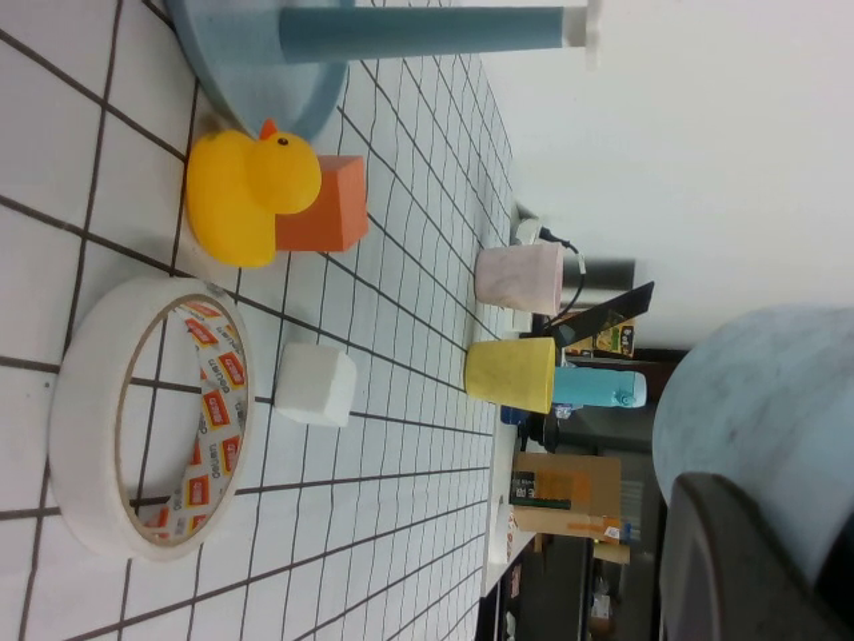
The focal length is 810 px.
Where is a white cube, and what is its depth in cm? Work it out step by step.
Position in the image: (315, 387)
Edges: (310, 424), (321, 345)
Size in the image = √((321 − 310)² + (424 − 345)²) = 80 px
True size ≈ 3.7 cm
Distance from the camera = focal length × true size ÷ size in the image = 810 × 3.7 ÷ 80 = 37.5 cm
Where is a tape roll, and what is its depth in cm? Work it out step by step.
Position in the image: (96, 373)
Edges: (138, 556), (163, 279)
Size in the image = √((163 − 138)² + (556 − 279)²) = 278 px
True size ≈ 8.6 cm
Distance from the camera = focal length × true size ÷ size in the image = 810 × 8.6 ÷ 278 = 25.1 cm
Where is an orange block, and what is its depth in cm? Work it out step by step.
Position in the image: (334, 223)
Edges: (322, 156), (322, 250)
Size in the image = 250 − 156 = 94 px
True size ≈ 4.2 cm
Distance from the camera = focal length × true size ÷ size in the image = 810 × 4.2 ÷ 94 = 36.2 cm
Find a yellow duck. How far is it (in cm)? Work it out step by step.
Position in the image: (244, 180)
Edges: (203, 246), (283, 132)
Size in the image = √((283 − 203)² + (246 − 132)²) = 139 px
True size ≈ 5.1 cm
Distance from the camera = focal length × true size ÷ size in the image = 810 × 5.1 ÷ 139 = 29.7 cm
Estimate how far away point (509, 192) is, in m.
1.066
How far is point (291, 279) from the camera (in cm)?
39.2
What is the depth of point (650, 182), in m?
1.150
